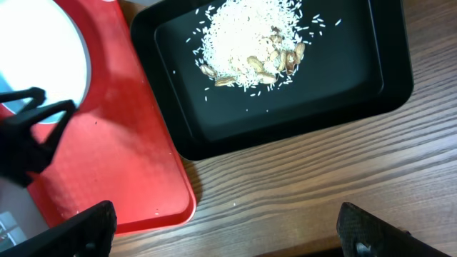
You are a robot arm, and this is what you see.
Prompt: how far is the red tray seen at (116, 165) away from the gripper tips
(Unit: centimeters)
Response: Roughly 32.4 cm

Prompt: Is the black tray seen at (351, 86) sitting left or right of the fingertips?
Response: Right

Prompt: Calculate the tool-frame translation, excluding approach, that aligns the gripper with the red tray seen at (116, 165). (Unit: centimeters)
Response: Left: 17.6 cm; down: 13.5 cm

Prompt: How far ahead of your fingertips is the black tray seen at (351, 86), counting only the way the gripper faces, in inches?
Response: Roughly 7.8 in

